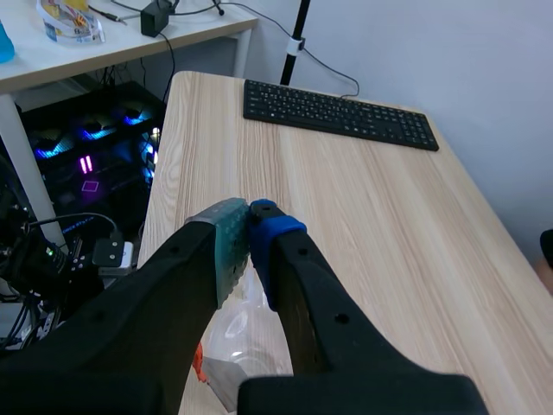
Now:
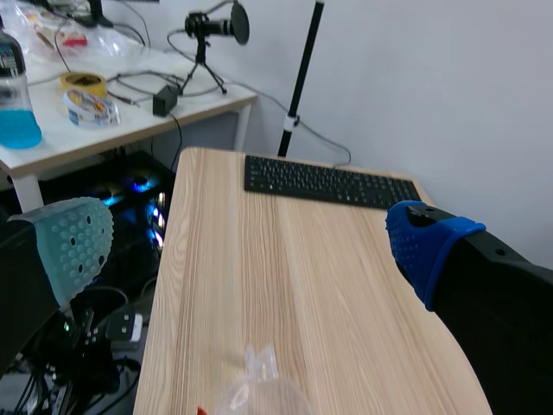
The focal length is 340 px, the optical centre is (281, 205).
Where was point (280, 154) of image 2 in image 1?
[282, 83]
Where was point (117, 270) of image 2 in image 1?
[112, 208]
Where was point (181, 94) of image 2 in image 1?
[173, 12]
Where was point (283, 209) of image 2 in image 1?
[286, 139]
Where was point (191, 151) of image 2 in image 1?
[184, 75]
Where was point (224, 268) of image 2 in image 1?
[221, 197]
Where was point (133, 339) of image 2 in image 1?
[123, 265]
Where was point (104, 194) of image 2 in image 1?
[93, 127]
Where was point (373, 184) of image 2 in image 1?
[383, 116]
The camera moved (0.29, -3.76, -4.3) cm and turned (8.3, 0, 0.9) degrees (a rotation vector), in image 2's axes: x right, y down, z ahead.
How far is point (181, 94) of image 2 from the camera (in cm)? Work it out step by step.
Match in image 1: (173, 12)
Lens distortion: small
Without the rotation = (173, 12) rotated by (-8.3, 0, -0.9) degrees = (178, 74)
Disparity in y = 74 − 94 = -20 px
Pixels from centre = 74 − 205 = -131 px
Depth = (focal length × move down − pixels from centre × move ahead) ÷ disparity = (340 × (-3.76) − (-131) × (-4.3)) ÷ (-20) = (-1278.4 − 563.3) ÷ (-20) = -1841.7 ÷ (-20) = 92.1 cm
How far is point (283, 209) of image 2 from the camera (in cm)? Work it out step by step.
Match in image 1: (286, 139)
Lens distortion: small
Without the rotation = (286, 139) rotated by (-8.3, 0, -0.9) degrees = (285, 189)
Disparity in y = 189 − 209 = -20 px
Pixels from centre = 189 − 205 = -16 px
Depth = (focal length × move down − pixels from centre × move ahead) ÷ disparity = (340 × (-3.76) − (-16) × (-4.3)) ÷ (-20) = (-1278.4 − 68.8) ÷ (-20) = -1347.2 ÷ (-20) = 67.4 cm
